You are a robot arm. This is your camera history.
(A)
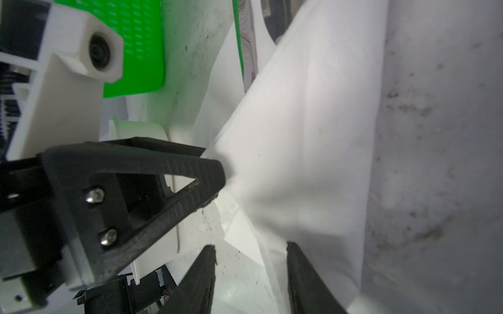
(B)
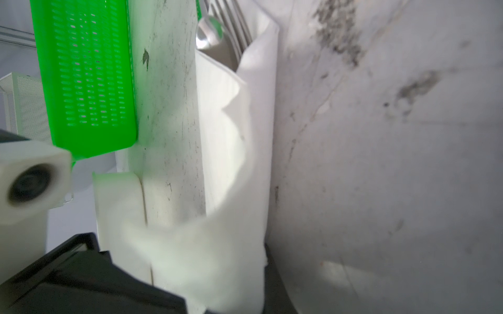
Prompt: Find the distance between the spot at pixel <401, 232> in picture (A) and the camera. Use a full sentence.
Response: From the lens, the spot at pixel <401, 232> in picture (A) is about 7.1 cm away.

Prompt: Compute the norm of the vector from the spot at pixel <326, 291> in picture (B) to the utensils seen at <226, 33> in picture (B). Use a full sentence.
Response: The distance of the spot at pixel <326, 291> in picture (B) from the utensils seen at <226, 33> in picture (B) is about 11.8 cm.

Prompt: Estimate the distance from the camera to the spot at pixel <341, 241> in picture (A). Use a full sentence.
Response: Looking through the camera, the spot at pixel <341, 241> in picture (A) is about 8.6 cm away.

